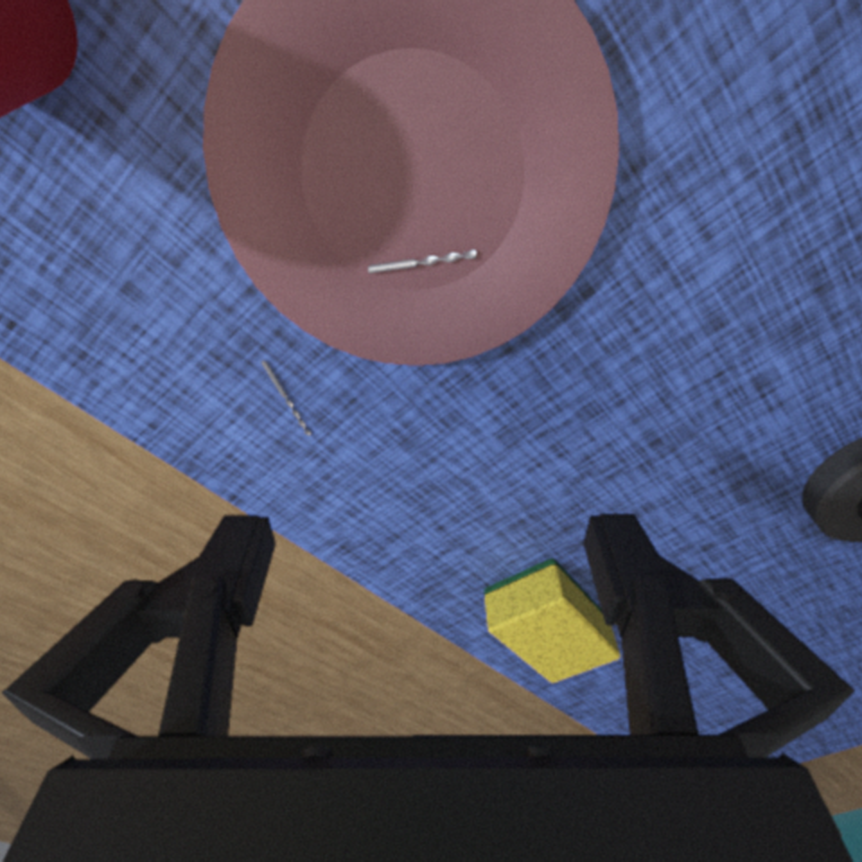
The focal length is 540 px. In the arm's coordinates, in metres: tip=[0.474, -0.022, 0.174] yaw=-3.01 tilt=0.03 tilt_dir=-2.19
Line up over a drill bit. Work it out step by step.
Drill bit: pixel (422, 261)
Where the gripper would land: (423, 270)
Gap right in the picture ≈ 0.000 m
Gap up in the picture ≈ 0.006 m
Picture right, in the arm's axes = (cos(yaw), sin(yaw)) = (cos(-3.01), sin(-3.01)) = (-0.991, -0.131)
Picture up, in the arm's axes = (-sin(yaw), cos(yaw)) = (0.131, -0.991)
Move = gap right · picture right + gap up · picture up = 0.000 · (-0.991, -0.131) + 0.006 · (0.131, -0.991) = (0.001, -0.006) m
New position = tip + move = (0.474, -0.022) + (0.001, -0.006) = (0.475, -0.028) m
Length of the move = √(0.001² + (-0.006)²) = 0.006 m
Lined up to begin with (within 0.02 m)? 0.006 < 0.02, so yes
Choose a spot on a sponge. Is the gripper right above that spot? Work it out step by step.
Sponge: pixel (550, 622)
Where the gripper would land: (423, 270)
Gap right in the picture ≈ 0.091 m
Gap up in the picture ≈ -0.255 m
Picture right, in the arm's axes = (cos(yaw), sin(yaw)) = (cos(-3.01), sin(-3.01)) = (-0.991, -0.131)
Picture up, in the arm's axes = (-sin(yaw), cos(yaw)) = (0.131, -0.991)
Move = gap right · picture right + gap up · picture up = 0.091 · (-0.991, -0.131) + (-0.255) · (0.131, -0.991) = (-0.124, 0.241) m
New position = tip + move = (0.474, -0.022) + (-0.124, 0.241) = (0.350, 0.219) m
Length of the move = √((-0.124)² + 0.241²) = 0.271 m
Lined up (within 0.02 m)? 0.271 ≥ 0.02, so no
